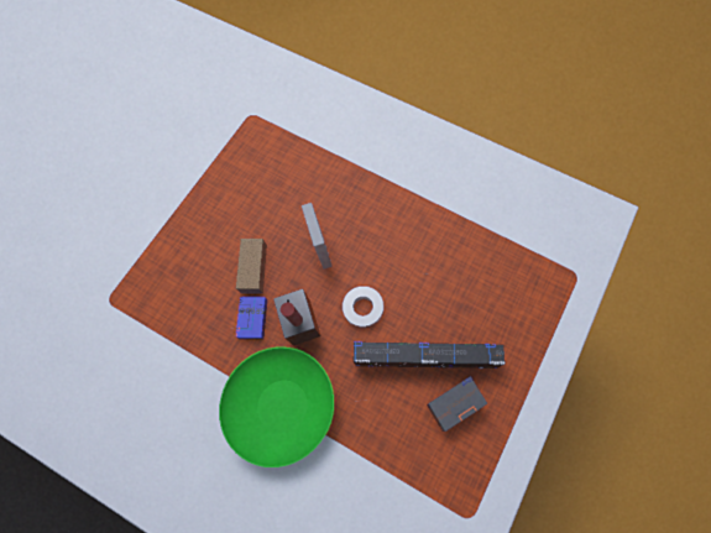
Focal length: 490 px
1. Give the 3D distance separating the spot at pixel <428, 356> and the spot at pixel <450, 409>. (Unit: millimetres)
78 mm
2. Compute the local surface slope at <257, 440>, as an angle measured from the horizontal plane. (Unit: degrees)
34°
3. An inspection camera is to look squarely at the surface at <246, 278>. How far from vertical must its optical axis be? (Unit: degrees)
0°
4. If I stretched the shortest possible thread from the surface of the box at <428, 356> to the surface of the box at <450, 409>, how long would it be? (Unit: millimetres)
16 mm
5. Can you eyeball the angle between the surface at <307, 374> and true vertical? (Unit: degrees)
55°
